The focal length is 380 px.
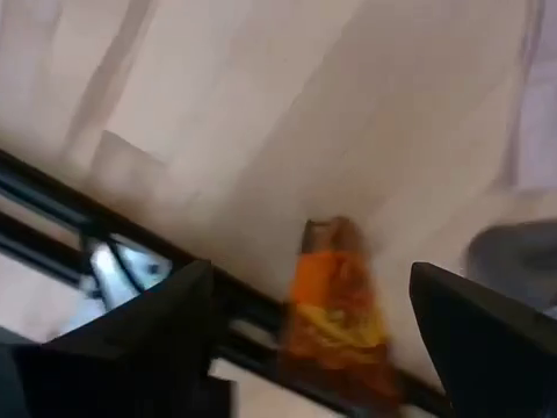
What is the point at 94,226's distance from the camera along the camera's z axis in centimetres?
27.6

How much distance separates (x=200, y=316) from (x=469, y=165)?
22.0 cm

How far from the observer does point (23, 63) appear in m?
0.229

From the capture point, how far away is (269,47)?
0.718 ft

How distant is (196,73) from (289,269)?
0.523 feet

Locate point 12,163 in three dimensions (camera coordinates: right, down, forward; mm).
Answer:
(-190, -33, 261)

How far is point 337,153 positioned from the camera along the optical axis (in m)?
0.249

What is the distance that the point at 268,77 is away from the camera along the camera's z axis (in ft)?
0.746

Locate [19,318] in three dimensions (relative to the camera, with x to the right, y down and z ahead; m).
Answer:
(-0.233, 0.098, 0.326)

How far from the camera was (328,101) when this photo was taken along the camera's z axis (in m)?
0.233

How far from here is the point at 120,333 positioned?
0.063 metres

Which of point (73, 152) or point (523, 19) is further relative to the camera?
point (73, 152)

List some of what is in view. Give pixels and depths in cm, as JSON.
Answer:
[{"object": "orange-brown foil packet", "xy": [334, 308], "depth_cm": 21.7}]

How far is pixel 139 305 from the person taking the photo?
7.4 cm

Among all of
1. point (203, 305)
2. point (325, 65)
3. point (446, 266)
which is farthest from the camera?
point (446, 266)

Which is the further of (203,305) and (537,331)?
(203,305)

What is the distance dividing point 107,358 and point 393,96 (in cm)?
21.9

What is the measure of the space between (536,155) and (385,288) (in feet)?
0.458
